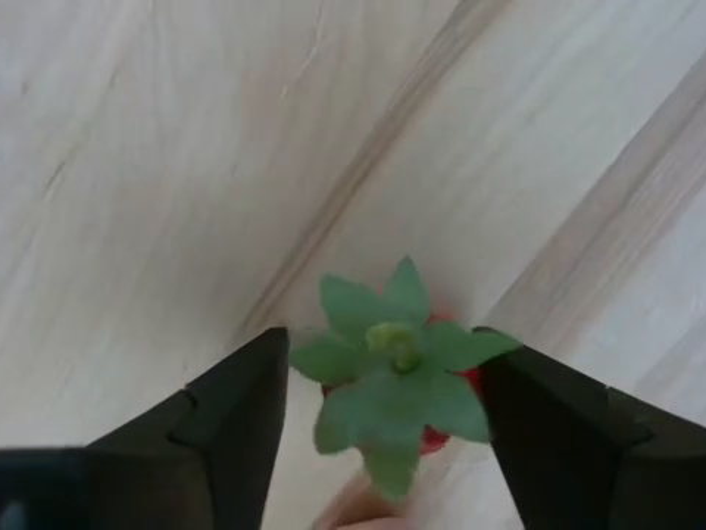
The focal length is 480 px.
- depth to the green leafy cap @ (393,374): 9.0 cm.
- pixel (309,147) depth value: 9.7 cm.
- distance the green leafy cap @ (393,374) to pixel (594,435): 3.6 cm.
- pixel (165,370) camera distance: 10.9 cm.
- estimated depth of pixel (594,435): 6.4 cm.
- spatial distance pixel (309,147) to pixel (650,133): 7.3 cm.
